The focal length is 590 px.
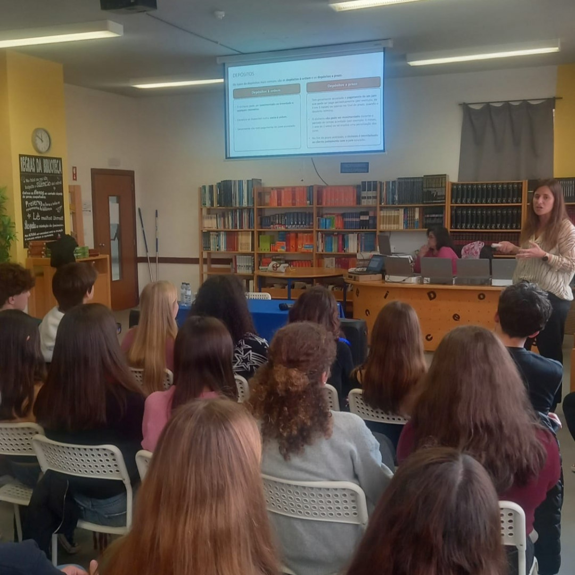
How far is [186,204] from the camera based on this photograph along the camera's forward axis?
8.96m

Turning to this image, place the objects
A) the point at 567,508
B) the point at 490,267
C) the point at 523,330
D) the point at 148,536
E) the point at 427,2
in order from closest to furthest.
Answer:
the point at 148,536 → the point at 523,330 → the point at 567,508 → the point at 427,2 → the point at 490,267

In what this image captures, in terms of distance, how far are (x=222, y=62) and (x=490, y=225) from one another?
3.63m

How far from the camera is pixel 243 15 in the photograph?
5.21 meters

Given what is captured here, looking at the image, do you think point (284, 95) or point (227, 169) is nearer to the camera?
point (284, 95)

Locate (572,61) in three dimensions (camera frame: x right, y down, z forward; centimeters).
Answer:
(323, -256, 672)

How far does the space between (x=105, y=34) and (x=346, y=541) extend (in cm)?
499

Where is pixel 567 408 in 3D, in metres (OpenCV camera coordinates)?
(1.27, 0.55, 2.68)

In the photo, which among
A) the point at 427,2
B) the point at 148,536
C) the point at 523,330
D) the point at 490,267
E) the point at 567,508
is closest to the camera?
the point at 148,536

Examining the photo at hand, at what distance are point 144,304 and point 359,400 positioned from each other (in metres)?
1.22

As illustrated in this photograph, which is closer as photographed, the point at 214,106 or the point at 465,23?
the point at 465,23

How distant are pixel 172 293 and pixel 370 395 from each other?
1.19 meters

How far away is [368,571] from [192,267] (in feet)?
27.3

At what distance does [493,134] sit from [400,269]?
243 cm

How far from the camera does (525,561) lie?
5.39 feet

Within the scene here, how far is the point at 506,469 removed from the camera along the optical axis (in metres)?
1.60

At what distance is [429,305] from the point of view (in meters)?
5.88

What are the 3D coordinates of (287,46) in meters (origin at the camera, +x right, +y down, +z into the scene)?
(0.00, -2.58, 6.34)

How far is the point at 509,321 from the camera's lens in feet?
8.16

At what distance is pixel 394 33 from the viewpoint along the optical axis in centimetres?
571

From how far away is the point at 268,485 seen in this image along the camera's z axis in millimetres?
1651

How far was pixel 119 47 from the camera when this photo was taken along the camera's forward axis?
239 inches

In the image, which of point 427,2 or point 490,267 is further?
point 490,267
